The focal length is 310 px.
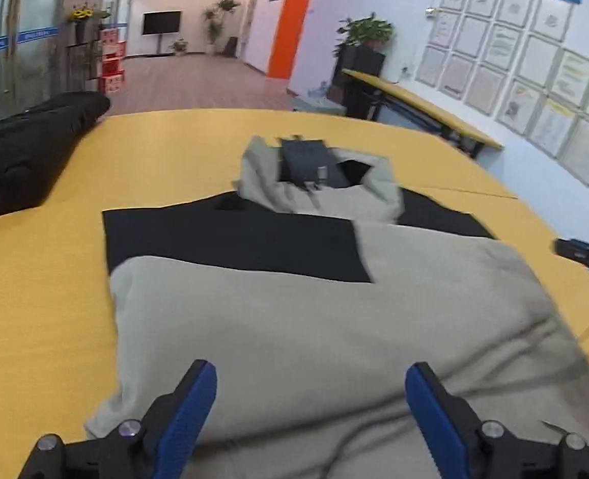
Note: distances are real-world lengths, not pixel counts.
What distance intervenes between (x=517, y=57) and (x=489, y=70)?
0.783 ft

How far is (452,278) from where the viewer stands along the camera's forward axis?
0.308 metres

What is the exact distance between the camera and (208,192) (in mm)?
406

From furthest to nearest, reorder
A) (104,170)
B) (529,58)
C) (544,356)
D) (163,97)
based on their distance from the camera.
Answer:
1. (163,97)
2. (529,58)
3. (104,170)
4. (544,356)

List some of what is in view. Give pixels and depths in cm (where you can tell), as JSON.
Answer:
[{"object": "yellow table", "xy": [17, 301]}, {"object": "thin black cable", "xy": [323, 474]}, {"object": "grey-and-black hoodie", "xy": [312, 301], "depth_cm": 23.4}, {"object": "black folded garment", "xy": [7, 158]}]

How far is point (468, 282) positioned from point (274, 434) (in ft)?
0.859

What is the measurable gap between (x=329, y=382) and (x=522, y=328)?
264 mm

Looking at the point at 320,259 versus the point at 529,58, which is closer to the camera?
the point at 320,259

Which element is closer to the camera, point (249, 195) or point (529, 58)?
point (249, 195)

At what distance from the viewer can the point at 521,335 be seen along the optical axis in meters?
0.288

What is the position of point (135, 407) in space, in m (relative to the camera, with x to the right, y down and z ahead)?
(-0.096, 0.094, 0.147)

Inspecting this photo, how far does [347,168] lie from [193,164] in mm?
243

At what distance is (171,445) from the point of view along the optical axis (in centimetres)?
6.6

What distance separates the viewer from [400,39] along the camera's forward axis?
2177 millimetres

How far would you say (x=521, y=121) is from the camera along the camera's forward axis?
135.5 centimetres

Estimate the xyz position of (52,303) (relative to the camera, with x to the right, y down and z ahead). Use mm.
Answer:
(-226, 50, 220)

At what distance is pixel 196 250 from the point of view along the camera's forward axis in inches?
11.23

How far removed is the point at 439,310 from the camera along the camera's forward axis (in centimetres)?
26.6
